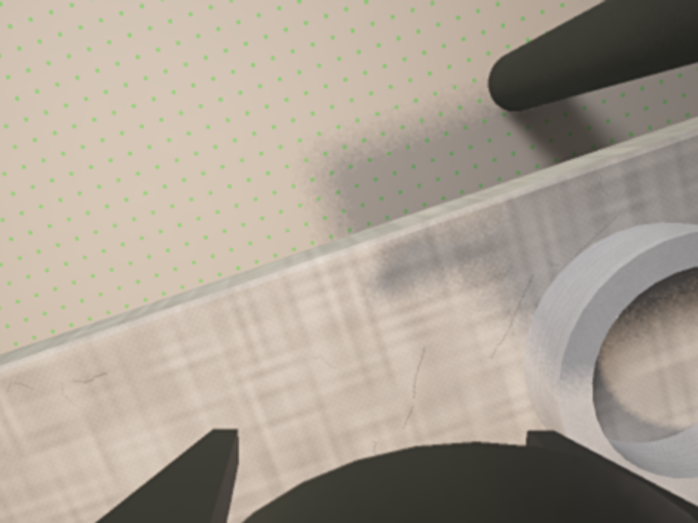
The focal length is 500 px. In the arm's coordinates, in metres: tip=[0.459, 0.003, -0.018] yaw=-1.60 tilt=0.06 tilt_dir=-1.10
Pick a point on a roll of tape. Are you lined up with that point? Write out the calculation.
Roll of tape: at (593, 303)
Spot straight below the gripper: (341, 341)
Offset right in the image ≈ 0.078 m
Offset up in the image ≈ 0.020 m
Image right, in the arm's axes = (cos(yaw), sin(yaw)) = (cos(-1.60), sin(-1.60)) = (-0.029, -1.000)
Image up, in the arm's axes = (-sin(yaw), cos(yaw)) = (1.000, -0.029)
Move = offset right × image right + offset up × image up = 0.078 × (-0.029, -1.000) + 0.020 × (1.000, -0.029) = (0.018, -0.079) m
Goal = tip + move = (0.459, 0.003) + (0.018, -0.079) = (0.477, -0.076) m
Length of the move = √(0.018² + (-0.079)²) = 0.081 m
Lined up (within 0.02 m)? 0.081 ≥ 0.02, so no
